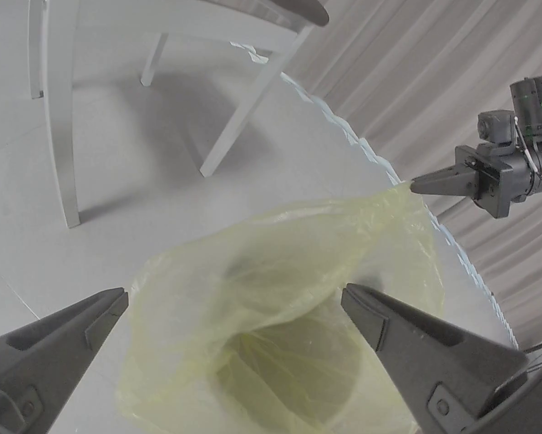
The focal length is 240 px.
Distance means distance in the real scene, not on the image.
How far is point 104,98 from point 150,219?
37.7 centimetres

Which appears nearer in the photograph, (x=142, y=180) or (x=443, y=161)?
(x=142, y=180)

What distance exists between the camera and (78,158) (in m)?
0.377

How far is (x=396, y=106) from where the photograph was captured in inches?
46.26

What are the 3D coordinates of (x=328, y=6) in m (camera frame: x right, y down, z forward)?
(0.355, -1.067, 0.923)

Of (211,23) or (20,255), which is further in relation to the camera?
(20,255)

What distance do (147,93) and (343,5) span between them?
1112mm

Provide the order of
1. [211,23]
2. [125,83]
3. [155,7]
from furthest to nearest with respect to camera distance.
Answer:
[125,83] → [211,23] → [155,7]

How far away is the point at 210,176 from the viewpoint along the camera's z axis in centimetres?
57.9

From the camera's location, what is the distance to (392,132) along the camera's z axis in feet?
4.226

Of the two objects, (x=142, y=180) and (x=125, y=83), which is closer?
(x=142, y=180)

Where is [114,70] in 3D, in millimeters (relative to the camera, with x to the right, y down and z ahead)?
(-477, -446, 531)

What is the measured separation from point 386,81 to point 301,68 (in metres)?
0.490

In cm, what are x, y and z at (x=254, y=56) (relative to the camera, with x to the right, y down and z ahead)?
(-7.0, -95.3, 120.3)

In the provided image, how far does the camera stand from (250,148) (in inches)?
28.73

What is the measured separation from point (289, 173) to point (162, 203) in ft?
1.487

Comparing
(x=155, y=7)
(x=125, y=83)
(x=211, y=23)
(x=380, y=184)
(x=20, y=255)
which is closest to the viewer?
(x=155, y=7)

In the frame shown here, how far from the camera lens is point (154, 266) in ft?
1.290

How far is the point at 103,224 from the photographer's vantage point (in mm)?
369

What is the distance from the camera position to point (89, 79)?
0.461 m

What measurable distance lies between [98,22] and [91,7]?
0.049ft

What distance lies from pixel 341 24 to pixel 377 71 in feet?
1.043

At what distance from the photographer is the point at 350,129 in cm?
135.5
